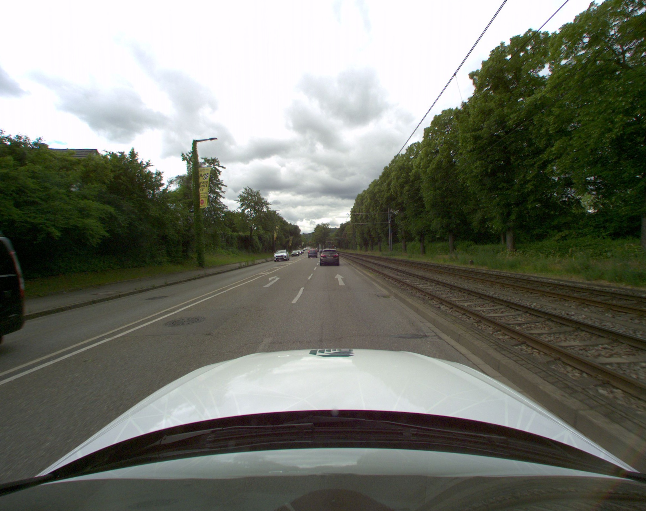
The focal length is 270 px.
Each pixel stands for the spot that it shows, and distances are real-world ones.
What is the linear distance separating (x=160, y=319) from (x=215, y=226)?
19.8m

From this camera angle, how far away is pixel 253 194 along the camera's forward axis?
48.9 metres

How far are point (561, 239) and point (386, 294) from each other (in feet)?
46.2

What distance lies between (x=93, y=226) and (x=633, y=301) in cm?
1871

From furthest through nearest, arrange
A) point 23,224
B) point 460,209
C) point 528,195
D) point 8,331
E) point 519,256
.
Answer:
point 460,209 > point 528,195 > point 519,256 > point 23,224 > point 8,331

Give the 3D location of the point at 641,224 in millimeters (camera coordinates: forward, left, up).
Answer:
(10635, -13023, 1265)

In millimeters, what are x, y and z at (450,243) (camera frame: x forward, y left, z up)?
(26879, -12945, 1220)

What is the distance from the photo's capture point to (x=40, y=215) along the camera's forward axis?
10146 millimetres

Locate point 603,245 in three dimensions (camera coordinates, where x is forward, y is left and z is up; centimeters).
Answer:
(1284, -1378, 50)

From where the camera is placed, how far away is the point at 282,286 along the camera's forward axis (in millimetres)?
11057

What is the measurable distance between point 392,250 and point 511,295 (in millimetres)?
41865

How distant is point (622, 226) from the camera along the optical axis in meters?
13.2

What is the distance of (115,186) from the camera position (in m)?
15.7

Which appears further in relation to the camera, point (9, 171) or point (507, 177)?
point (507, 177)

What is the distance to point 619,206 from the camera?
11564 mm

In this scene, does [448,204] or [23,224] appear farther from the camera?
[448,204]

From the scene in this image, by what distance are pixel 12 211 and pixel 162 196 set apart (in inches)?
354

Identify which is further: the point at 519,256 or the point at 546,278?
the point at 519,256

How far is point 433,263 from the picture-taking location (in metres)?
23.0

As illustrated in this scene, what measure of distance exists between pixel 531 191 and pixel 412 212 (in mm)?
18118

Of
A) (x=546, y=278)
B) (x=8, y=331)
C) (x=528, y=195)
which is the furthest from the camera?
(x=528, y=195)

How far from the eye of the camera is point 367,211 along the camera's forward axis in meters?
57.8

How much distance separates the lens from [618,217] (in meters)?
13.5
